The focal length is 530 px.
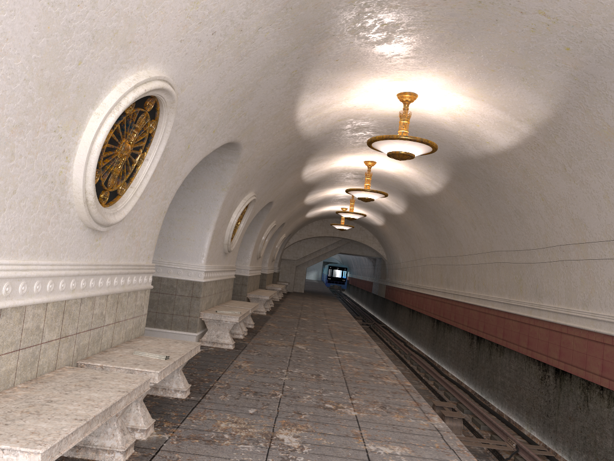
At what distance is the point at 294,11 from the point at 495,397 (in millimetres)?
9165

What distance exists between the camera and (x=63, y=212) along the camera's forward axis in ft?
11.1

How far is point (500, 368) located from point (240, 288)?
672cm

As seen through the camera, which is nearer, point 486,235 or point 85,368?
point 85,368

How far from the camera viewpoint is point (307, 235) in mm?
26780

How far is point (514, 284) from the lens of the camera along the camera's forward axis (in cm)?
1025

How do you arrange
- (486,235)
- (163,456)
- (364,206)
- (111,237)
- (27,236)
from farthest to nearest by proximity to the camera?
(364,206) > (486,235) > (111,237) > (163,456) > (27,236)

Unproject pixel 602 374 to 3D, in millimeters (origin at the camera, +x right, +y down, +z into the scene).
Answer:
(3879, 1894, 6985)

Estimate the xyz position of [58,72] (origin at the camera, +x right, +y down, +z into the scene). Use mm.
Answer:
(-1296, -824, 2773)

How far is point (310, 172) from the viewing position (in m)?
12.6

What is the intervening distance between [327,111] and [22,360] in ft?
19.3

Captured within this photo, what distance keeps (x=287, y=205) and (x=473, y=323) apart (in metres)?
6.13

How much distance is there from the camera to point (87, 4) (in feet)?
8.80

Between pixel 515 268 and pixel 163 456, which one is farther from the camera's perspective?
pixel 515 268

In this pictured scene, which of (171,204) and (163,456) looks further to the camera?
(171,204)

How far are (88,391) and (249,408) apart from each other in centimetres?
215

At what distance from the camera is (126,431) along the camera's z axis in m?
3.57

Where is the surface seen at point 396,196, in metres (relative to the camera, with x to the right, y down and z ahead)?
(2.66, -1.01, 15.78)

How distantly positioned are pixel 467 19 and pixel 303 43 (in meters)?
1.65

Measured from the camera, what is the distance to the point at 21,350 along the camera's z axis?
310 cm

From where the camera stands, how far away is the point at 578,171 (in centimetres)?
688

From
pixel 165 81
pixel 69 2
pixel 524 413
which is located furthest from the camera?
pixel 524 413

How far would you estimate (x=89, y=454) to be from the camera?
11.2ft
